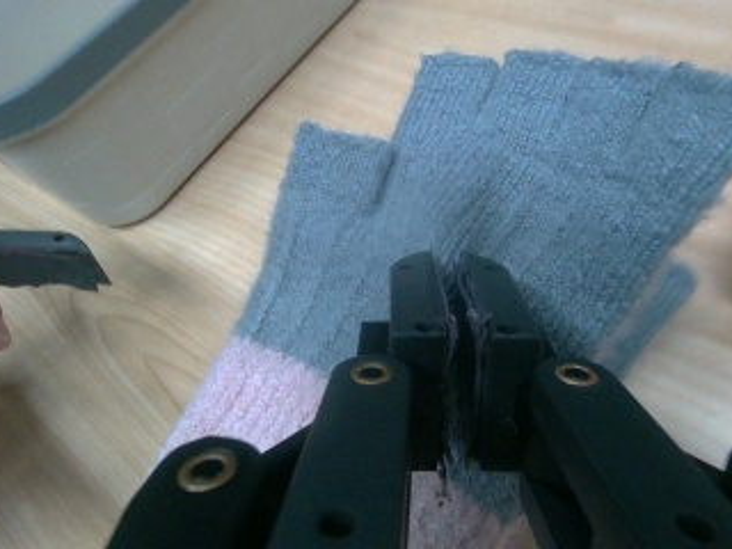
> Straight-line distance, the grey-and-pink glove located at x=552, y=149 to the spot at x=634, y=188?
2.1cm
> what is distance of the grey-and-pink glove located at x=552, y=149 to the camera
11.0cm
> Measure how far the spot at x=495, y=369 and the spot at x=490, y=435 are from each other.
1.1cm
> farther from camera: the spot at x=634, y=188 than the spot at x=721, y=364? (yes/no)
no
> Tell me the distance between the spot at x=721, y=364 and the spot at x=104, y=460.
23.9cm
